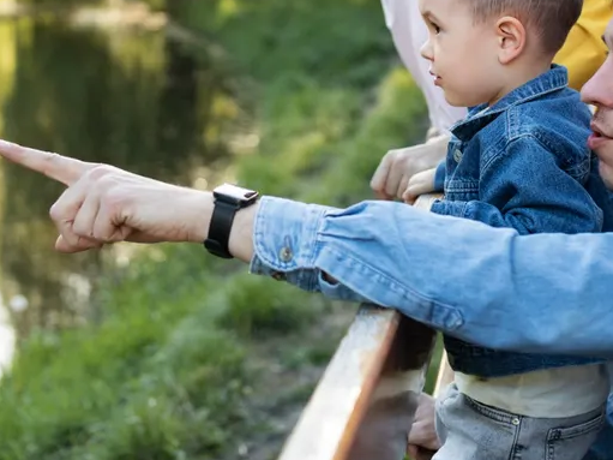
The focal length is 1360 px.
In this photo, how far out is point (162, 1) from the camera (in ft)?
76.0

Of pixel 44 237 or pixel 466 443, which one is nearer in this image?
pixel 466 443

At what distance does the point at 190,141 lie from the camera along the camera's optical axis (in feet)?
41.9

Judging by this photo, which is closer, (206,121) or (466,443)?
(466,443)

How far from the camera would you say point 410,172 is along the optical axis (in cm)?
233

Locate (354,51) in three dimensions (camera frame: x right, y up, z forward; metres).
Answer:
(0.59, 2.20, 16.64)

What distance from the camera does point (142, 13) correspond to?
2497cm

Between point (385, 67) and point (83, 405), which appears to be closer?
point (83, 405)

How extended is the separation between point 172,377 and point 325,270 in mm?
4041

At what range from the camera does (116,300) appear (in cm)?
763

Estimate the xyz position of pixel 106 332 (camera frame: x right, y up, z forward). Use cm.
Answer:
(-99, -50, 673)

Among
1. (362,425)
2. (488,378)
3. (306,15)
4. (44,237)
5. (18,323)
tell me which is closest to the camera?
(362,425)

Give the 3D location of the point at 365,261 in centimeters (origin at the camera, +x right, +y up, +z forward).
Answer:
(7, -3, 154)

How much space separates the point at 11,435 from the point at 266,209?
4.03m

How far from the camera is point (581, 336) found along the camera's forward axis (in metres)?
1.48

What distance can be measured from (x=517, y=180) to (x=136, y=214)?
50cm

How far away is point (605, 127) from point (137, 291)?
6.06 metres

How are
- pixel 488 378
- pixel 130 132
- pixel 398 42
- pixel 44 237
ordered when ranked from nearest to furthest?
pixel 488 378 → pixel 398 42 → pixel 44 237 → pixel 130 132

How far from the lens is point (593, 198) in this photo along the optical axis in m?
1.89

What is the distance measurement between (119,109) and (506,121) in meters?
12.7

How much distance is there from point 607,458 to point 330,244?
0.84 meters

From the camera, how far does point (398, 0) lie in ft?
9.81

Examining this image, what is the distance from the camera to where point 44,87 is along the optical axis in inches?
625
